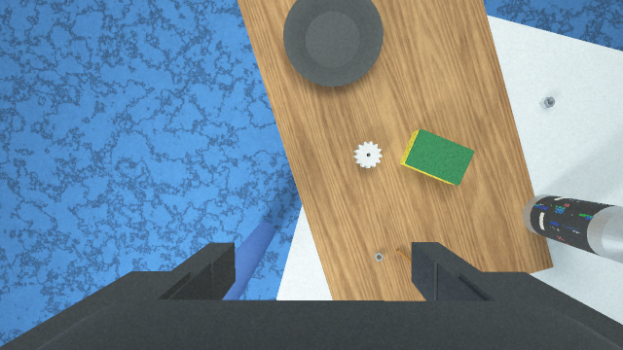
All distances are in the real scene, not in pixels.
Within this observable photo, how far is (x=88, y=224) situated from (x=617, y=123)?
69.17 inches

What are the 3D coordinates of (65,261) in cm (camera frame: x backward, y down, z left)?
(-123.0, 40.6, 115.9)

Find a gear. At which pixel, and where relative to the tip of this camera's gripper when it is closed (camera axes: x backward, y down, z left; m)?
(371, 153), offset (-0.278, -0.080, -0.089)

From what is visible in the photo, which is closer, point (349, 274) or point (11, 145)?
point (349, 274)

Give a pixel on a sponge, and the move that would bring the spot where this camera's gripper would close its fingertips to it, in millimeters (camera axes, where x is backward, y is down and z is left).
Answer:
(436,157), offset (-264, -73, -186)

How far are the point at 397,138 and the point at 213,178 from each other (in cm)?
96.0

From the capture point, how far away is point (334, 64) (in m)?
0.422

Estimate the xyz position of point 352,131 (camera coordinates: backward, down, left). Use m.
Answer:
(-0.432, -0.072, -0.069)

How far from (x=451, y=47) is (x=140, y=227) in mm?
1366

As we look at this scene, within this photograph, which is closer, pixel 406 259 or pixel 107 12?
pixel 406 259

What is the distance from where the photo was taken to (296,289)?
1.487 ft

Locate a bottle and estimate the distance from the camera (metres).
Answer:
(577, 224), 0.343 metres

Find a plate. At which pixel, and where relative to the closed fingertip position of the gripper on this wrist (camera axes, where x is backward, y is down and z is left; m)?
(333,39), offset (-0.283, -0.263, -0.030)

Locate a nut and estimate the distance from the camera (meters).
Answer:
(549, 100), 0.419 meters

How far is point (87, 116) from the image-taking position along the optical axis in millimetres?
1182

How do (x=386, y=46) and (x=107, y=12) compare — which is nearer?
(x=386, y=46)

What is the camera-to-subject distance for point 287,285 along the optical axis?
17.84 inches

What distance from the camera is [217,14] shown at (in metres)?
1.139

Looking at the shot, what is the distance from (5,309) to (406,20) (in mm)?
2033

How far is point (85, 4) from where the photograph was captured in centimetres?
115.0

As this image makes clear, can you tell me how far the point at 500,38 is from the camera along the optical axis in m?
0.418

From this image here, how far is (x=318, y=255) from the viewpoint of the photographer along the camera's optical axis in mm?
447
